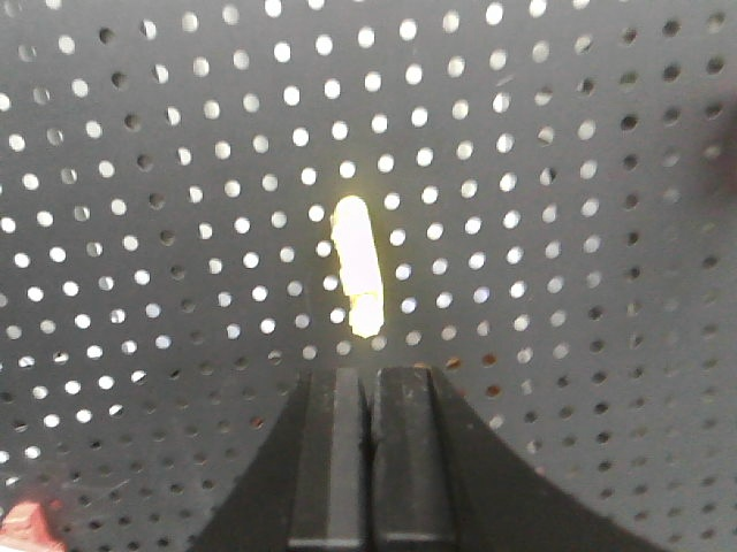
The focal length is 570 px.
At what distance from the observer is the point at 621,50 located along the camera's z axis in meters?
0.22

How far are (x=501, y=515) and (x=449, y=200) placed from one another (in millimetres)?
177

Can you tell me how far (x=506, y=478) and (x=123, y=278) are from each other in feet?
0.70

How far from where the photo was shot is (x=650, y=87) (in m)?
0.22

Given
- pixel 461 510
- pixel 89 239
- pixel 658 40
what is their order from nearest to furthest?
pixel 461 510 < pixel 658 40 < pixel 89 239

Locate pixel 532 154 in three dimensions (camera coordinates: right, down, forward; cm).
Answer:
(6.6, -4.2, 22.8)

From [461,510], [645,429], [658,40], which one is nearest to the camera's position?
[461,510]

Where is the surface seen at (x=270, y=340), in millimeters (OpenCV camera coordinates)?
(-44, 37, 257)

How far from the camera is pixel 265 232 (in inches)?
9.40

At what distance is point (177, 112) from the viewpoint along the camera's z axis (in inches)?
8.82

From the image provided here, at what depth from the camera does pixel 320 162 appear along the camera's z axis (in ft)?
0.75

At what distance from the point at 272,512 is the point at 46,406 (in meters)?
0.25

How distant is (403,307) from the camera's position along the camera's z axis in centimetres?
25.1

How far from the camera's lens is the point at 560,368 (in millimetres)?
259

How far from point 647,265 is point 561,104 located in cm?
7.9

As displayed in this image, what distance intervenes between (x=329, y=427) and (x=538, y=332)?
0.18m

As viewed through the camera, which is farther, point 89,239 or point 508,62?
point 89,239

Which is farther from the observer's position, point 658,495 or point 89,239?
point 658,495

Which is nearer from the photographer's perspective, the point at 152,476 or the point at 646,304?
the point at 646,304

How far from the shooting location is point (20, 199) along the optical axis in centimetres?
23.6

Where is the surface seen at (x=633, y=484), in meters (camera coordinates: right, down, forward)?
(0.131, 0.111, 0.282)

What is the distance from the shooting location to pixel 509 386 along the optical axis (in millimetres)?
263
